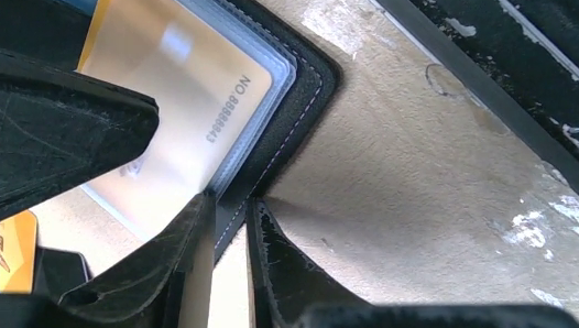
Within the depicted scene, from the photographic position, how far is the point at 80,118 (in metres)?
0.091

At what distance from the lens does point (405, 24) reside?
10.5 centimetres

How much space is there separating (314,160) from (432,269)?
1.72 inches

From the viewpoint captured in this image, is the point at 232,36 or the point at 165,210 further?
the point at 165,210

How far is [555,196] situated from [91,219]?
0.173 metres

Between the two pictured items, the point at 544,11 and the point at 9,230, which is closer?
the point at 544,11

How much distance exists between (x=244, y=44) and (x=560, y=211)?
3.24 inches

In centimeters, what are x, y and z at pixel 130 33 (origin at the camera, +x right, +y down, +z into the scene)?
(-4.4, -3.6, 12.6)

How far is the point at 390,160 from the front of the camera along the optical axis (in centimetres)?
12.3

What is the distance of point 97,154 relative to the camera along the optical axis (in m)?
0.098

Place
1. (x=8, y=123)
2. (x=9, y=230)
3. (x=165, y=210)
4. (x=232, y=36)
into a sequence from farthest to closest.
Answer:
1. (x=9, y=230)
2. (x=165, y=210)
3. (x=232, y=36)
4. (x=8, y=123)

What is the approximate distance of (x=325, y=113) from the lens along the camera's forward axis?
12.5cm

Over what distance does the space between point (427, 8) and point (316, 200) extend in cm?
6.4

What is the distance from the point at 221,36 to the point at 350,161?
0.155 ft

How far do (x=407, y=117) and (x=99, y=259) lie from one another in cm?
16.4

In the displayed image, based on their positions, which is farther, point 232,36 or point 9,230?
point 9,230

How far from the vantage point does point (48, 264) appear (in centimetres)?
23.7

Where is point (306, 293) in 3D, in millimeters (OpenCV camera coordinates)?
(3, 21, 78)

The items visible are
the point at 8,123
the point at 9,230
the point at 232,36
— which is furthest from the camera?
the point at 9,230

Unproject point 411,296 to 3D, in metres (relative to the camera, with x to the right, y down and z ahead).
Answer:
(0.035, 0.038, 0.143)

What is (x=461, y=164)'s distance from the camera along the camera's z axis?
0.116 metres

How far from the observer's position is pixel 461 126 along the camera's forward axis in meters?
0.111

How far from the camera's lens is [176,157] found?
0.472 ft
